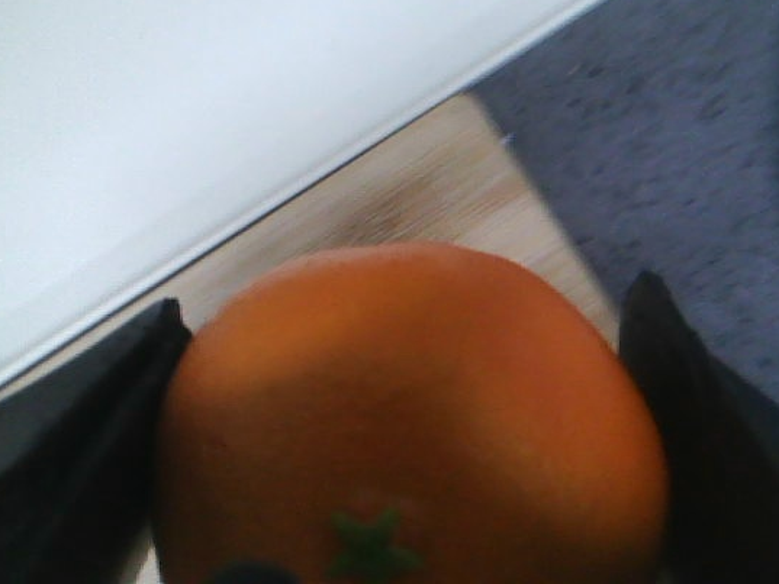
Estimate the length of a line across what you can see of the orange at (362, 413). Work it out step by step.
True size: about 6.3 cm
Edge pixels: (163, 413), (647, 413)
Apparent size = 647 - 163 = 484 px
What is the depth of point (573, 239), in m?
0.21
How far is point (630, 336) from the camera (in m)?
0.11
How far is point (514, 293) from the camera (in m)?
0.09
